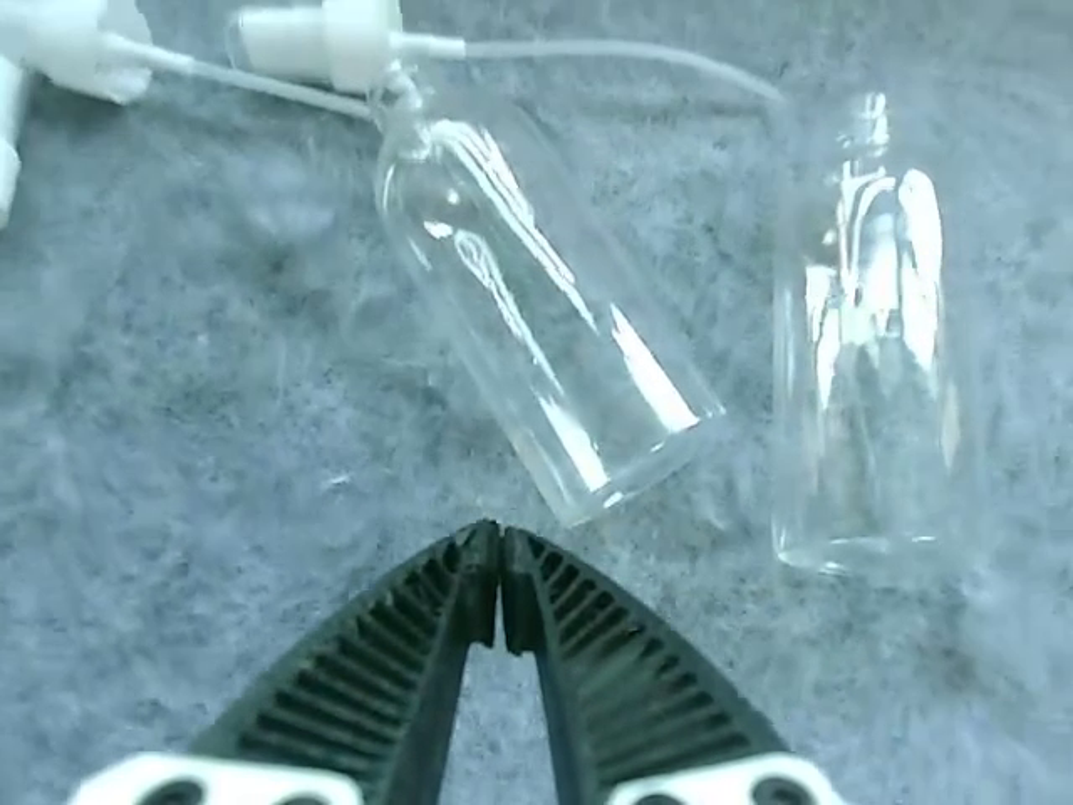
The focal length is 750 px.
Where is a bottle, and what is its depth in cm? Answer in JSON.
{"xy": [582, 369], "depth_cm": 18.5}
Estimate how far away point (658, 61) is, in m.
0.21
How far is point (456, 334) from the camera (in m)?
0.18
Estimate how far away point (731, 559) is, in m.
0.17
